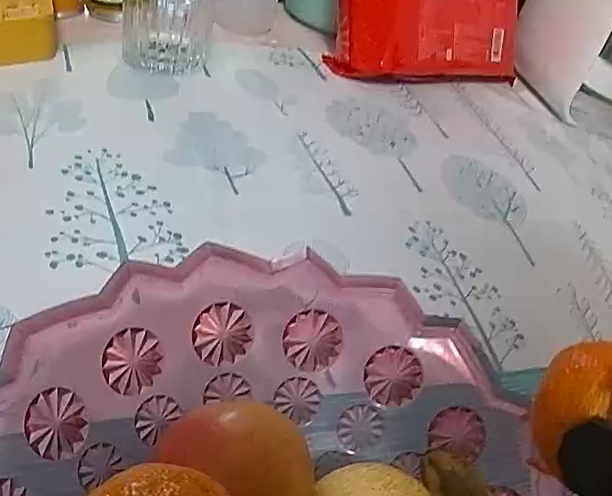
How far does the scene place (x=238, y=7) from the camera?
0.54 metres

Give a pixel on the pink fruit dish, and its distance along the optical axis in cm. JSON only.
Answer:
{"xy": [11, 385], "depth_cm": 17.8}

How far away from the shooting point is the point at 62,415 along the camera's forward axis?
19.4cm

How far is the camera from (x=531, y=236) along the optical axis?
0.47m

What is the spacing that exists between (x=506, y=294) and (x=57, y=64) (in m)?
0.41

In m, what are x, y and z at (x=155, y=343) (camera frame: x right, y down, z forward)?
(-0.064, 0.041, 0.226)

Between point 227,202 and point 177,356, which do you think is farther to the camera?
point 227,202

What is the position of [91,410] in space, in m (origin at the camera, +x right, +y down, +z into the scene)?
(-0.087, 0.065, 0.204)

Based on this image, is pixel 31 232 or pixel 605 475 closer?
pixel 605 475

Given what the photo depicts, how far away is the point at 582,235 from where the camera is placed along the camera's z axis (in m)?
0.51

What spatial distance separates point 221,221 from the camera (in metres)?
0.35

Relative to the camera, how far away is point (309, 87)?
0.51m

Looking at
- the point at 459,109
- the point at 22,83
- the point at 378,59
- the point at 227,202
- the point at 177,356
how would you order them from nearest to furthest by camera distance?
1. the point at 177,356
2. the point at 227,202
3. the point at 22,83
4. the point at 378,59
5. the point at 459,109

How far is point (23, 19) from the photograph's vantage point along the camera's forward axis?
404 mm

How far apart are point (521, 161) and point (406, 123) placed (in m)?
0.14

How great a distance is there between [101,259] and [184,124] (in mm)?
153

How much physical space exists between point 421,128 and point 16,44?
0.37 m

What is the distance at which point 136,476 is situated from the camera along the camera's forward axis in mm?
99
